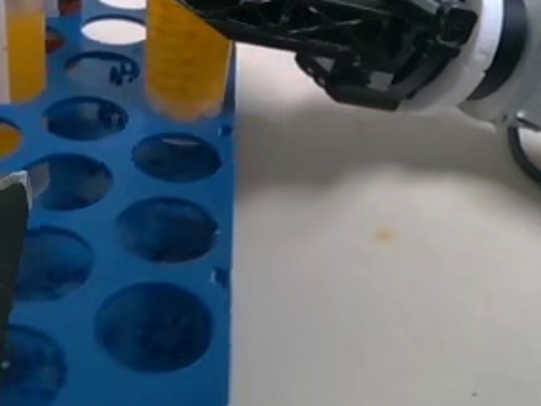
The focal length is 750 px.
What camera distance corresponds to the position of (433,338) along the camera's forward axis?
24.8 cm

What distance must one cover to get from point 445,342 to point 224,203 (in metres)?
0.087

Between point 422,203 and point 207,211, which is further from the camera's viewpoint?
point 422,203

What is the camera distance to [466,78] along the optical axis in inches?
10.28

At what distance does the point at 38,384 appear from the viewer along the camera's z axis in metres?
0.170

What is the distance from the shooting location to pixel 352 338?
24.3 cm

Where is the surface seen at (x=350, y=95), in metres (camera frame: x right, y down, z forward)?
(0.028, -0.038, 0.266)

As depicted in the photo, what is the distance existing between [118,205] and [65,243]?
20 mm

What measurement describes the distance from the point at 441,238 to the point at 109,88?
0.446ft

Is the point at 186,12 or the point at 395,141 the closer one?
the point at 186,12

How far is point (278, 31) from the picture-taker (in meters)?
0.235

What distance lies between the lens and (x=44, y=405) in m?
0.157

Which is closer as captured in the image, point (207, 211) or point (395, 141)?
point (207, 211)

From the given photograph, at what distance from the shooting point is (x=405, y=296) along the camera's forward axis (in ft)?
0.858

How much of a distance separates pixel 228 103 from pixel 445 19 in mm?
79

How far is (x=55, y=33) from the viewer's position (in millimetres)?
291

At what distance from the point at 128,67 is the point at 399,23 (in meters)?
0.105

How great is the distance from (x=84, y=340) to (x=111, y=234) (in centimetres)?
3.8

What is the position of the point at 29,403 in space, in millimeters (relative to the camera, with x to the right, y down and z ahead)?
(-52, 43, 161)

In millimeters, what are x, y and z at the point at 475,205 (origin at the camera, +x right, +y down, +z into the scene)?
(82, 1, 310)

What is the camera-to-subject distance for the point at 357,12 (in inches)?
9.33
